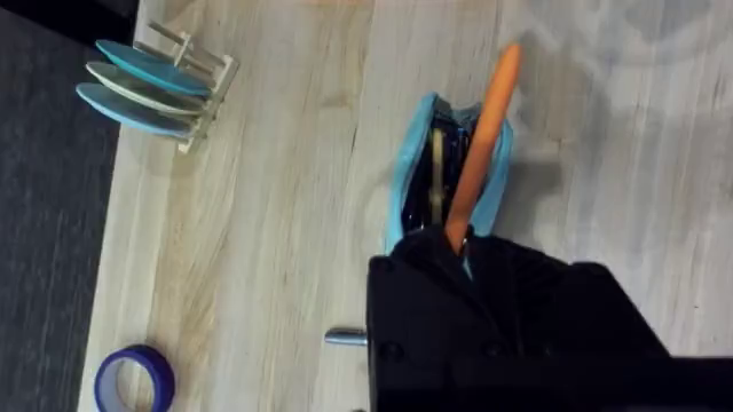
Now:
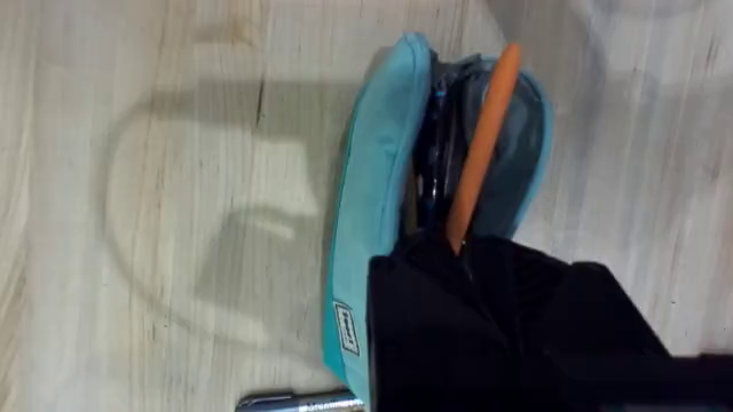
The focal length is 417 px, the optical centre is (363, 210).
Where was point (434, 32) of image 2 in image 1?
[466, 91]
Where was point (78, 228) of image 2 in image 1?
[254, 211]
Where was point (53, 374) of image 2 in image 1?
[233, 295]
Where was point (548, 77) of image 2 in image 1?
[557, 116]
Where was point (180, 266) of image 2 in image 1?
[302, 237]
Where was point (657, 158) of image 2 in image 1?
[667, 177]
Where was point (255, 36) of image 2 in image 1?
[354, 102]
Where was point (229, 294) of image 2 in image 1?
[328, 258]
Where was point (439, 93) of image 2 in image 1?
[459, 129]
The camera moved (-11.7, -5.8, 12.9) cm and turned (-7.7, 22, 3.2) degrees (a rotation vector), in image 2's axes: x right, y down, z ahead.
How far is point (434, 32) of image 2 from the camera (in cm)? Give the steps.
Match in image 1: (466, 91)
Lens distortion: small
With the camera's turn undone = (466, 91) rotated by (7.7, -22, -3.2) degrees = (296, 28)
Parallax in x = 296 - 434 = -138 px
Pixels from centre = 296 - 363 = -67 px
Depth = (focal length * move right - pixels from centre * move ahead) / parallax = (417 * (-11.7) - (-67) * 12.9) / (-138) = (-4878.9 - (-864.3)) / (-138) = -4014.6 / (-138) = 29.1 cm
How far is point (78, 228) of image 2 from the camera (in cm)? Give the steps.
Match in image 1: (254, 211)
Lens distortion: small
With the camera's turn undone = (254, 211) rotated by (7.7, -22, -3.2) degrees = (49, 161)
Parallax in y = 161 - 228 = -67 px
Pixels from centre = 161 - 210 = -49 px
Depth = (focal length * move down - pixels from centre * move ahead) / parallax = (417 * (-5.8) - (-49) * 12.9) / (-67) = (-2418.6 - (-632.1)) / (-67) = -1786.5 / (-67) = 26.7 cm
